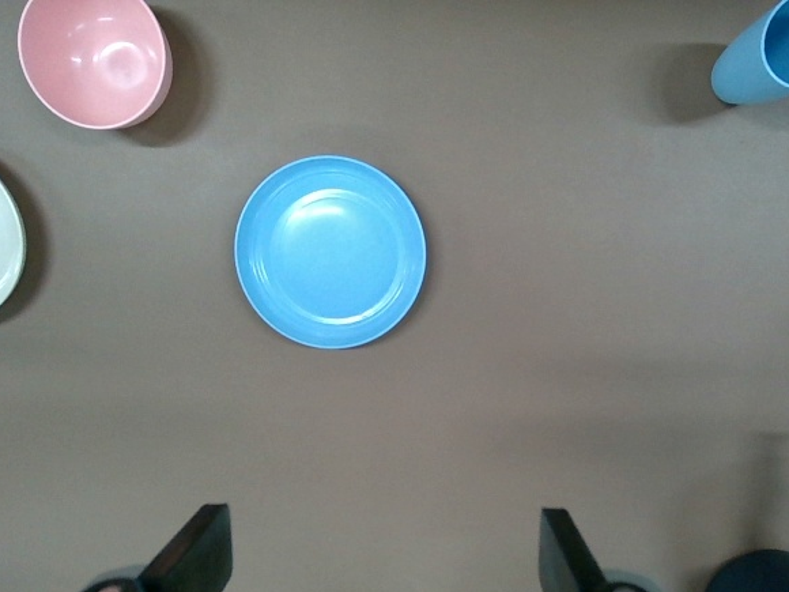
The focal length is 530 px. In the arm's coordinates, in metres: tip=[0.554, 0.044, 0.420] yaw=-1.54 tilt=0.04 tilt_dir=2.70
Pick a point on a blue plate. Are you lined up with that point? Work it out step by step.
Blue plate: at (329, 241)
Going straight down, the gripper lands at: (418, 325)
Gap right in the picture ≈ -0.091 m
Gap up in the picture ≈ 0.093 m
Picture right, in the arm's axes = (cos(yaw), sin(yaw)) = (cos(-1.54), sin(-1.54)) = (0.031, -1.000)
Picture up, in the arm's axes = (-sin(yaw), cos(yaw)) = (1.000, 0.031)
Move = gap right × picture right + gap up × picture up = -0.091 × (0.031, -1.000) + 0.093 × (1.000, 0.031) = (0.090, 0.094) m
Target = tip + move = (0.554, 0.044) + (0.090, 0.094) = (0.644, 0.138) m
Distance to move = √(0.090² + 0.094²) = 0.130 m
Lined up (within 0.02 m)? 0.130 ≥ 0.02, so no
